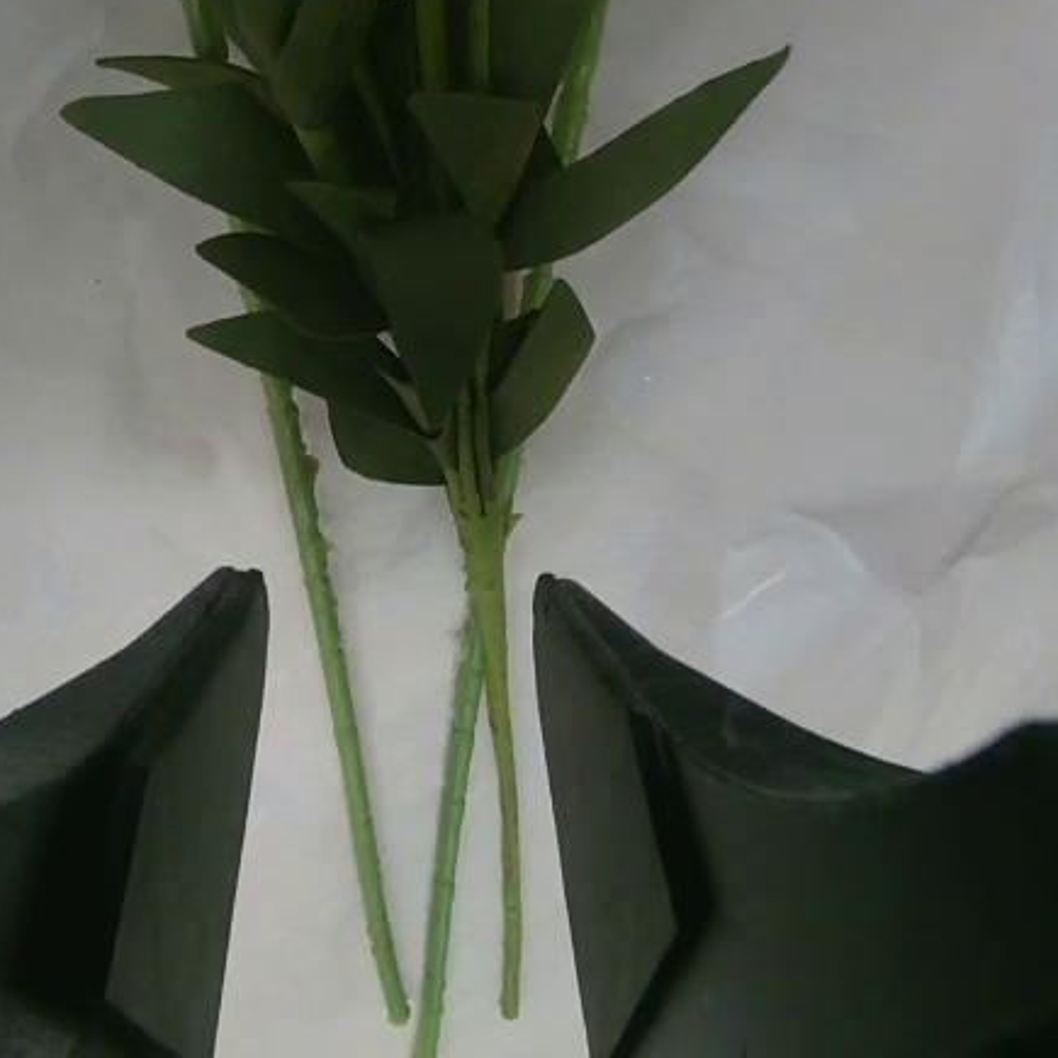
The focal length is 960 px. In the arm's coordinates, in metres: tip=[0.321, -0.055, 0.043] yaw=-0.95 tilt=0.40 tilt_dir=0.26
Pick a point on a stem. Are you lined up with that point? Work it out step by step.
Stem: at (300, 468)
Spot straight below the gripper: (374, 504)
Gap right in the image ≈ -0.013 m
Gap up in the image ≈ 0.009 m
Image right, in the arm's axes = (cos(yaw), sin(yaw)) = (cos(-0.95), sin(-0.95)) = (0.582, -0.813)
Image up, in the arm's axes = (-sin(yaw), cos(yaw)) = (0.813, 0.582)
Move = gap right × image right + gap up × image up = -0.013 × (0.582, -0.813) + 0.009 × (0.813, 0.582) = (0.000, 0.016) m
New position = tip + move = (0.321, -0.055) + (0.000, 0.016) = (0.321, -0.039) m
Length of the move = √(0.000² + 0.016²) = 0.016 m
Lined up (within 0.02 m)? 0.016 < 0.02, so yes
